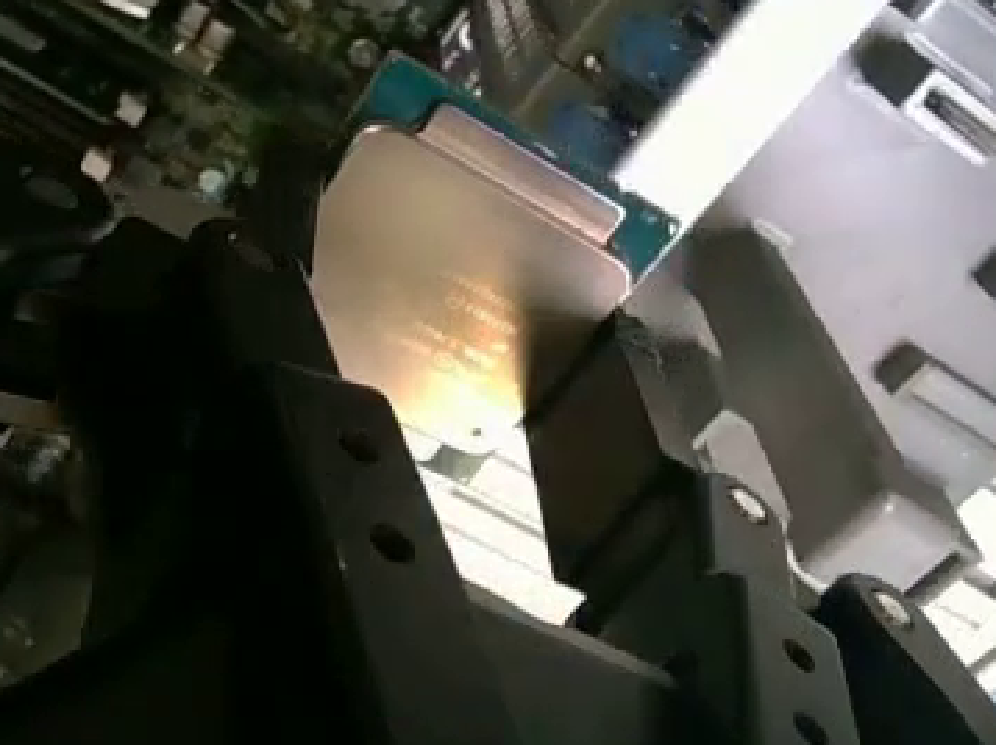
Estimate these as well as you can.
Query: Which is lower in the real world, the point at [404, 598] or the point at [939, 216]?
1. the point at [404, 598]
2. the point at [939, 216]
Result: 2
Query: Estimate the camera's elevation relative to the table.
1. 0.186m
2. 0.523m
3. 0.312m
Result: 3
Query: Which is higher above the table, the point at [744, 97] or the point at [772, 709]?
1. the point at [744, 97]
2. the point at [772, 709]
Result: 2
